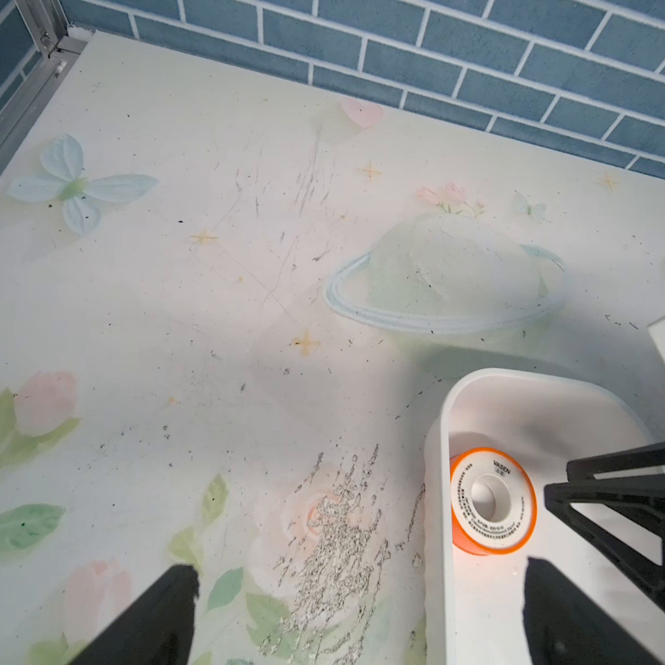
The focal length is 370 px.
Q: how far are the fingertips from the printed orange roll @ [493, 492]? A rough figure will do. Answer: 21 cm.
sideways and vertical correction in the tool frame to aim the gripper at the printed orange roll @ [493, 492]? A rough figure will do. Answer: 10 cm right, 12 cm down.
